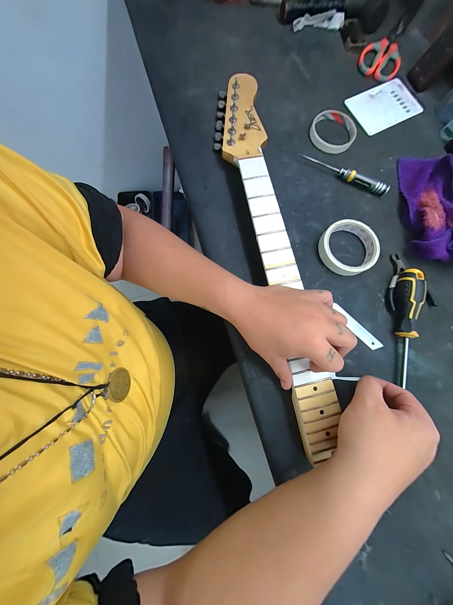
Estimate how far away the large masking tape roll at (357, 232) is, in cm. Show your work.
Opposite edges: (318, 247), (380, 247)
True size parallel to the image plane ≈ 10.5 cm
Size in the image = 380 − 318 = 62 px
Focal length ≈ 190 px
Distance = focal length × true size ÷ size in the image = 190 × 10.5 ÷ 62 = 32.2 cm
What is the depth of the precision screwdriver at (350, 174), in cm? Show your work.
Opposite edges: (299, 155), (387, 192)
True size parallel to the image plane ≈ 17.5 cm
Size in the image = √((387 − 299)² + (192 − 155)²) = 95 px
Distance = focal length × true size ÷ size in the image = 190 × 17.5 ÷ 95 = 35.0 cm
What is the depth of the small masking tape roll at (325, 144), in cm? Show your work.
Opposite edges: (309, 132), (357, 132)
True size parallel to the image plane ≈ 9.2 cm
Size in the image = 357 − 309 = 48 px
Distance = focal length × true size ÷ size in the image = 190 × 9.2 ÷ 48 = 36.4 cm
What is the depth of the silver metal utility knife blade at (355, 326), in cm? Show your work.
Opposite edges: (332, 305), (380, 348)
True size parallel to the image plane ≈ 10.4 cm
Size in the image = √((380 − 332)² + (348 − 305)²) = 64 px
Distance = focal length × true size ÷ size in the image = 190 × 10.4 ÷ 64 = 30.9 cm
